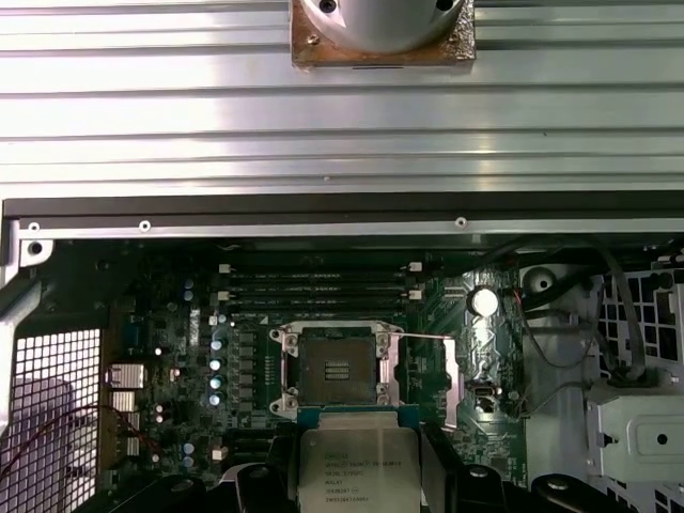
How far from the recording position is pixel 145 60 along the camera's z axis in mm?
370

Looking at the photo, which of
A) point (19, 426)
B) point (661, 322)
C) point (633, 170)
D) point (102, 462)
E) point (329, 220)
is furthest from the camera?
point (633, 170)

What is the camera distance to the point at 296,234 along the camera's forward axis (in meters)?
0.18

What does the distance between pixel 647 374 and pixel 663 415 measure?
0.04 metres

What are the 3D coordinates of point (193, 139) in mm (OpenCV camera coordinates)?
(-128, -106, 363)

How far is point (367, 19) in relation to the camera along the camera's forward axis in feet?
1.07

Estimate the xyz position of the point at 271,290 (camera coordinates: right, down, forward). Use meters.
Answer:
(-0.055, 0.022, 0.328)

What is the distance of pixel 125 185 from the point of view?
36.0 cm

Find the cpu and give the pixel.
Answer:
[359,470]

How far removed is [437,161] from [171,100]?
9.33 inches

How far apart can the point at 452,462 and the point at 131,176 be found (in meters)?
0.35

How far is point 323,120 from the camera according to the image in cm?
36.4

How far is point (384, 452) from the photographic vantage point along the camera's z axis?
0.15 m

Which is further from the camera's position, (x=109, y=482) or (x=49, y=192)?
(x=49, y=192)

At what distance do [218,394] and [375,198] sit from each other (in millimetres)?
215

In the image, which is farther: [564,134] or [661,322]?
[564,134]

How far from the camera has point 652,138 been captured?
1.181ft

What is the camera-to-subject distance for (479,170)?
0.36 metres
